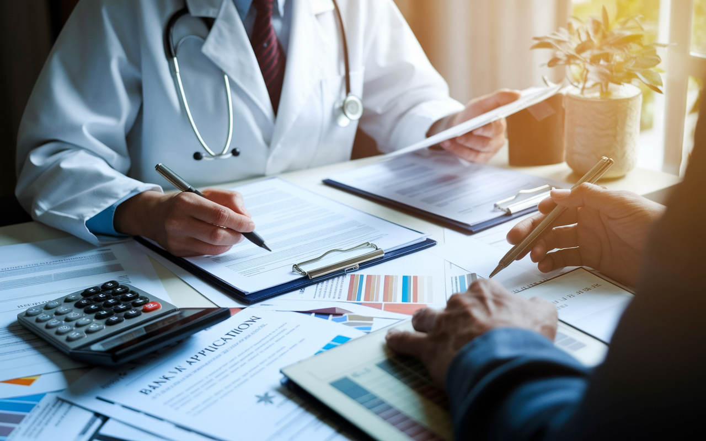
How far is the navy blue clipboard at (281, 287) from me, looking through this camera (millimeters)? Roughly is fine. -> 701 mm
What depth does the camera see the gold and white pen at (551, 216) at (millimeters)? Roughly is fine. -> 737 mm
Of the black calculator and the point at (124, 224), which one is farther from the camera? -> The point at (124, 224)
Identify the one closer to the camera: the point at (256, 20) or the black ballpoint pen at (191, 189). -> The black ballpoint pen at (191, 189)
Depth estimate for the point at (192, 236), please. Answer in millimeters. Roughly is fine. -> 773 mm
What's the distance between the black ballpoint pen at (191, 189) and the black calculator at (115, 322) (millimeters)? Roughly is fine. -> 228 mm
